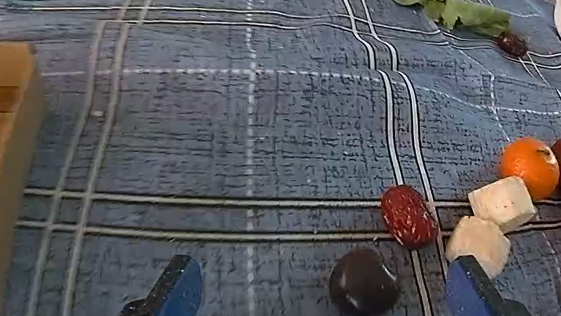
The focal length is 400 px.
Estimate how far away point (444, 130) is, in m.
0.215
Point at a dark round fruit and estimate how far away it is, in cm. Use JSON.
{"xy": [365, 287], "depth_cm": 13.8}
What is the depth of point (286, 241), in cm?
16.0
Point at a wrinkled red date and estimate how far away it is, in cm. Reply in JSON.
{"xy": [405, 210], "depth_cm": 16.4}
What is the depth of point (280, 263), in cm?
15.4
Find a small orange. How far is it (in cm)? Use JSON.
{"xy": [528, 160], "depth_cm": 19.4}
